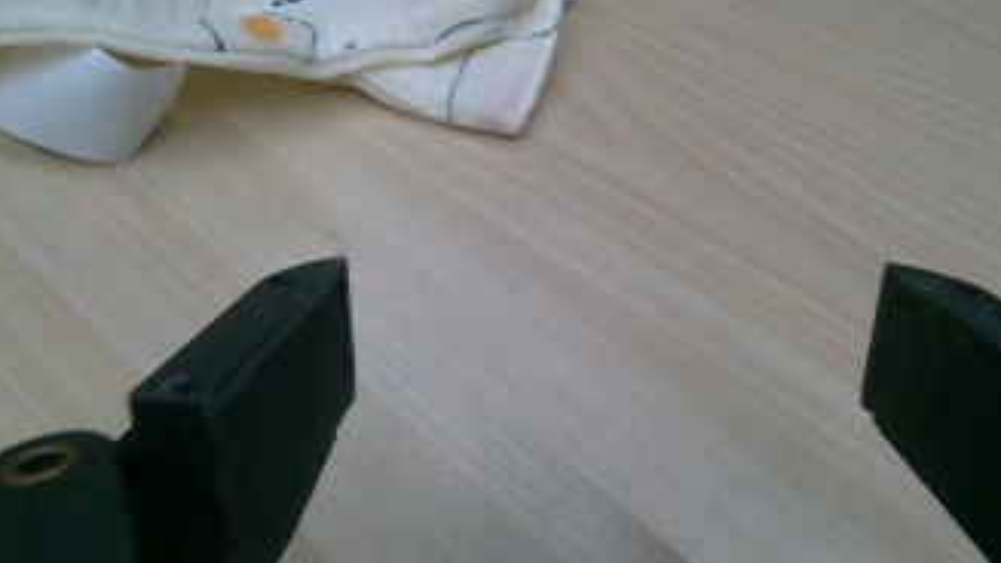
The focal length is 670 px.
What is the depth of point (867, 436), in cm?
15.0
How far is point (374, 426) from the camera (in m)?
0.134
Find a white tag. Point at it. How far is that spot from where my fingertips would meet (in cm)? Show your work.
Where the fingertips would meet: pixel (596, 283), depth ~ 11.2 cm
White tag: pixel (62, 102), depth ~ 15.4 cm
Forward = object depth - fingertip depth = 15.4 - 11.2 = 4.2 cm
Right of the fingertips ~ -12.1 cm
Down from the fingertips ~ -4.0 cm
Total distance = sqrt(forward**2 + right**2 + down**2) = sqrt(4.2**2 + (-12.1)**2 + (-4.0)**2) = 13.4 cm
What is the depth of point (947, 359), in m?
0.080
